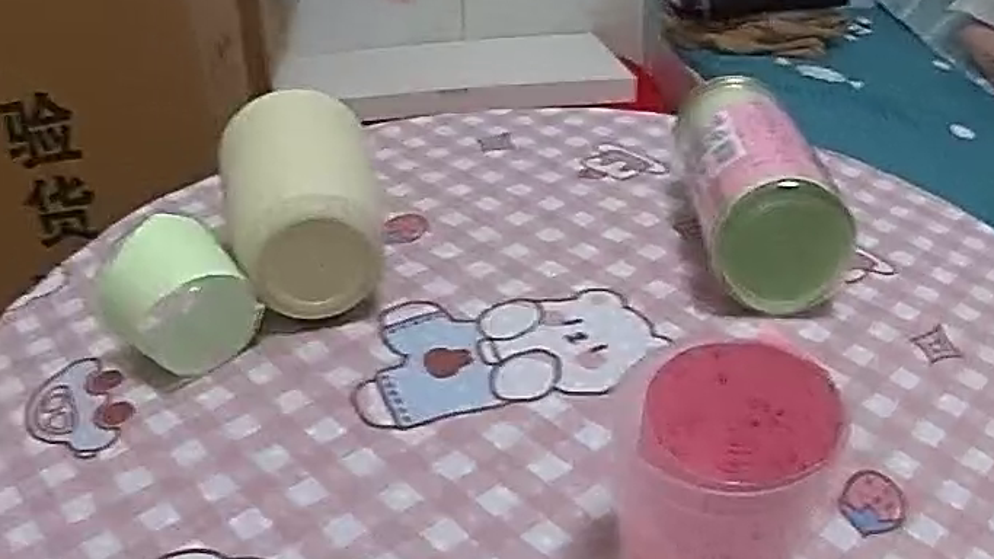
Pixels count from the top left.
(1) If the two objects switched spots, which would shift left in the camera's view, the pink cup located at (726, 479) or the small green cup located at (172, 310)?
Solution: the pink cup
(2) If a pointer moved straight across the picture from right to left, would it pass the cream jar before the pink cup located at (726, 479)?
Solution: no
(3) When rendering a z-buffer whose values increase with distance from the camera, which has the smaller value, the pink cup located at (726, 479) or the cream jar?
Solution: the pink cup
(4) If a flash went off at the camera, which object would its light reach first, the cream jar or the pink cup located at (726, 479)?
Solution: the pink cup
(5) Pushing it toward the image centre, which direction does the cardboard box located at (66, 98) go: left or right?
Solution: right
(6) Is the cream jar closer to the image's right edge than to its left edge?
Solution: no
